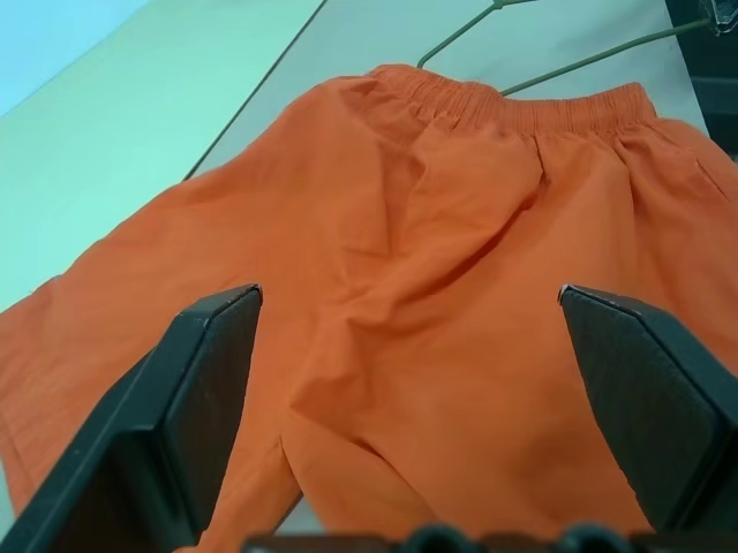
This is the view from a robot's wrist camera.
camera to the surface at (330, 259) distance pls -> 256 millimeters.
If you measured straight from the surface at (264, 535) to the surface at (285, 491) with a ruler, what would you get? -> 159 millimeters.
From the viewpoint of this shot, is the surface at (285, 491) under 480 millimeters away? Reply YES or NO. -> YES.
How far into the scene is the surface at (264, 535), counting from the camera? -> 50 millimeters.
So how far away from us is the surface at (426, 470) in this picture? -> 172 millimeters.
